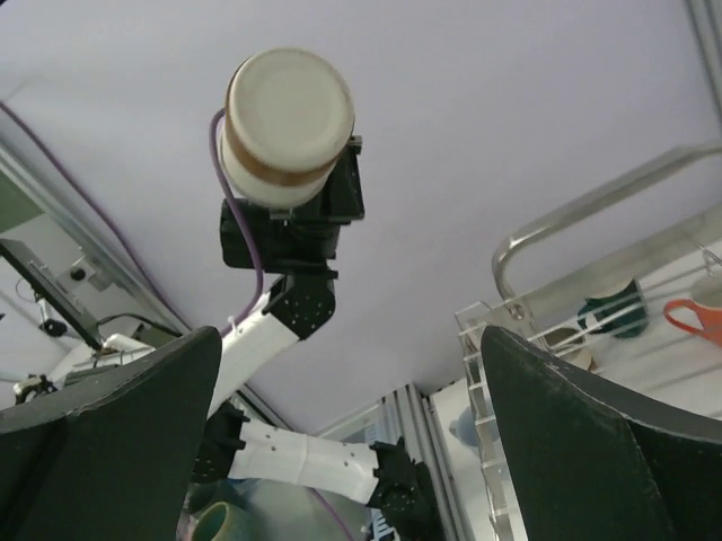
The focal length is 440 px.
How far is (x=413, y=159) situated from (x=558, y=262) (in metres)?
0.348

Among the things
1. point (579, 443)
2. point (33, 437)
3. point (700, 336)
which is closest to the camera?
point (33, 437)

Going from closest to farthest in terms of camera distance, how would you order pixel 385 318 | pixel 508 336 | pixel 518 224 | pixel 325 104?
pixel 508 336 → pixel 325 104 → pixel 518 224 → pixel 385 318

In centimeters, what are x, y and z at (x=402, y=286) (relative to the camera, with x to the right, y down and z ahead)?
(7.9, 2.4, 84.7)

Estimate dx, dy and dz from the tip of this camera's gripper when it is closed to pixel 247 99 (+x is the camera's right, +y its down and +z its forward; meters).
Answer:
(-0.052, -0.106, 0.067)

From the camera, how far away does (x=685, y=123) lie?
739 millimetres

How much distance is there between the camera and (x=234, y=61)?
670mm

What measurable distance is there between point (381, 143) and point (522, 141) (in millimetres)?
238

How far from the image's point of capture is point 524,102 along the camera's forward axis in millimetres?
714

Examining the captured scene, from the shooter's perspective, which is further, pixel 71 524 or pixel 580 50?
pixel 580 50

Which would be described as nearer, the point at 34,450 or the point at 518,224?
the point at 34,450

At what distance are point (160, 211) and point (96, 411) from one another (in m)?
0.759

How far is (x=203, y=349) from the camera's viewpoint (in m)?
0.133

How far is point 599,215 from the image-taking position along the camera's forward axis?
0.803m

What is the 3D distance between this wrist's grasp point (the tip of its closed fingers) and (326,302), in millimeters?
310

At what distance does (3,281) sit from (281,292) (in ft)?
13.546

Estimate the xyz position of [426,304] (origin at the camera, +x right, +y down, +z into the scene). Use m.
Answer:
(0.129, 0.060, 0.866)

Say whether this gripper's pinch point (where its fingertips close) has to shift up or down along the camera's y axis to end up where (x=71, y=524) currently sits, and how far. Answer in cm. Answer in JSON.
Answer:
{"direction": "down", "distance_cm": 2.2}

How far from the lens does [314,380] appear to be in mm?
931

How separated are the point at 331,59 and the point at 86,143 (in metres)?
0.419

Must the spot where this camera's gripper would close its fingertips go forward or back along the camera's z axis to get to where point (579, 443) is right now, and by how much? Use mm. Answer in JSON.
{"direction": "back", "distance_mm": 64}

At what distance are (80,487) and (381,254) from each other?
2.462ft

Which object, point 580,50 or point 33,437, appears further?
point 580,50

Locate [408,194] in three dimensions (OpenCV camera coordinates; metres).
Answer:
(0.084, -0.139, 0.770)

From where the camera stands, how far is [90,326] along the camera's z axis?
733 millimetres

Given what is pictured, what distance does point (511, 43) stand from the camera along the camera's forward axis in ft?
2.220

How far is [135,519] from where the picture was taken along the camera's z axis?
0.093m
